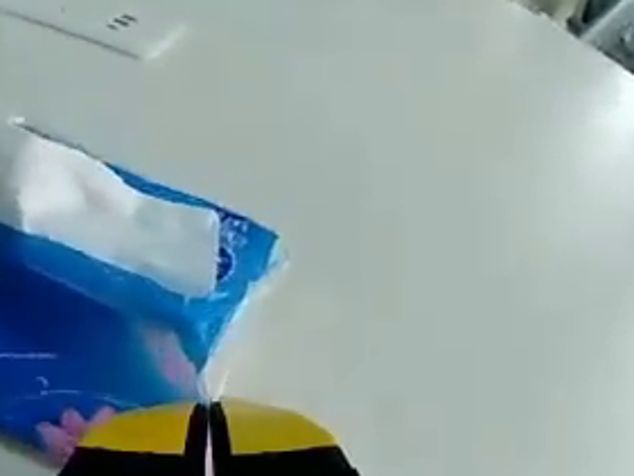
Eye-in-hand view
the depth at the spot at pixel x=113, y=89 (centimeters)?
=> Approximately 25.6 cm
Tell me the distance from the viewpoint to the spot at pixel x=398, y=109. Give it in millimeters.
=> Approximately 336 mm
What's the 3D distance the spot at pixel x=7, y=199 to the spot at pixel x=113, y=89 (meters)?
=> Approximately 0.172 m
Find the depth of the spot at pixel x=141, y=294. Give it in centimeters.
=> Approximately 12.3 cm
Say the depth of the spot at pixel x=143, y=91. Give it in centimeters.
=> Approximately 26.3 cm
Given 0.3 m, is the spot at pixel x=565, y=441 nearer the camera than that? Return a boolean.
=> True
